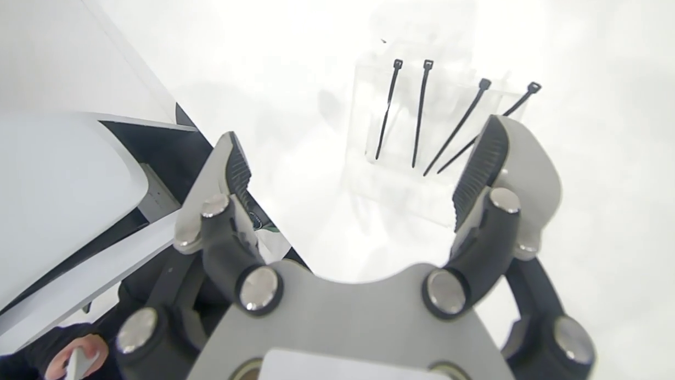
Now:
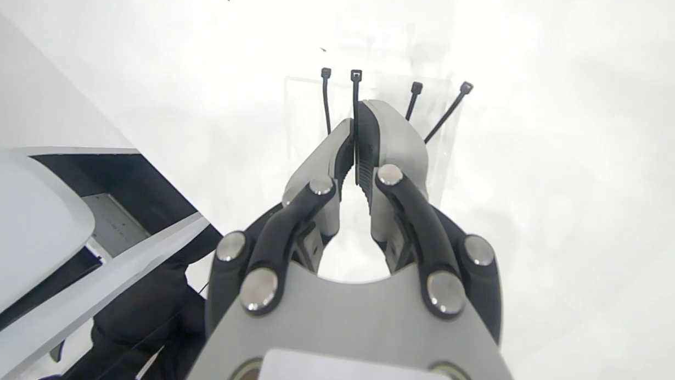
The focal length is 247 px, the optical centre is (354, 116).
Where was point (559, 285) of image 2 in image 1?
[594, 287]
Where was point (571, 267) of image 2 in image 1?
[608, 270]
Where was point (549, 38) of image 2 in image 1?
[616, 44]
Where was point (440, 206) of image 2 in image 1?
hidden
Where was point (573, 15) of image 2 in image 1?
[642, 23]
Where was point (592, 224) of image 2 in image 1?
[636, 230]
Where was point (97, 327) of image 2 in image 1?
[125, 286]
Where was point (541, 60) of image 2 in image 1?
[604, 65]
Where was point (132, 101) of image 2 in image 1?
[194, 78]
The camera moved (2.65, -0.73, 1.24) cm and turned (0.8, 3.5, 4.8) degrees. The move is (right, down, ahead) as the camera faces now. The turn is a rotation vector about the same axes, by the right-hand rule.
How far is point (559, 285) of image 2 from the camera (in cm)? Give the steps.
Same point in image 1: (594, 287)
Lens distortion: small
Corrected for the turn = (594, 287) rotated by (-0.8, -3.5, -4.8) degrees = (581, 263)
Parallax in x = 581 - 559 = 22 px
Pixels from centre = 581 - 354 = 227 px
Depth = (focal length * move right - pixels from centre * move ahead) / parallax = (247 * 2.65 - 227 * 1.24) / 22 = (654.55 - 281.48) / 22 = 373.07 / 22 = 17.0 cm
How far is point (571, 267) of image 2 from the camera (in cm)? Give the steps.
Same point in image 1: (608, 270)
Lens distortion: small
Corrected for the turn = (608, 270) rotated by (-0.8, -3.5, -4.8) degrees = (592, 245)
Parallax in y = 245 - 267 = -22 px
Pixels from centre = 245 - 116 = 129 px
Depth = (focal length * move down - pixels from centre * move ahead) / parallax = (247 * (-0.73) - 129 * 1.24) / (-22) = (-180.31 - 159.96) / (-22) = -340.27 / (-22) = 15.5 cm
